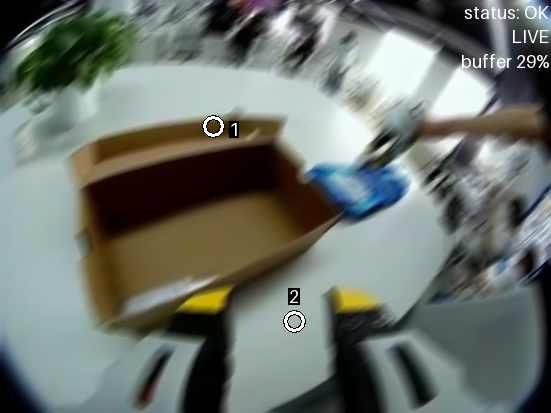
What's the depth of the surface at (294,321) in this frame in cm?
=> Roughly 22.9 centimetres.
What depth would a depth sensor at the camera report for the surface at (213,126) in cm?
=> 37.5 centimetres, roughly.
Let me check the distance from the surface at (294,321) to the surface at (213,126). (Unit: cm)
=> About 37.4 centimetres.
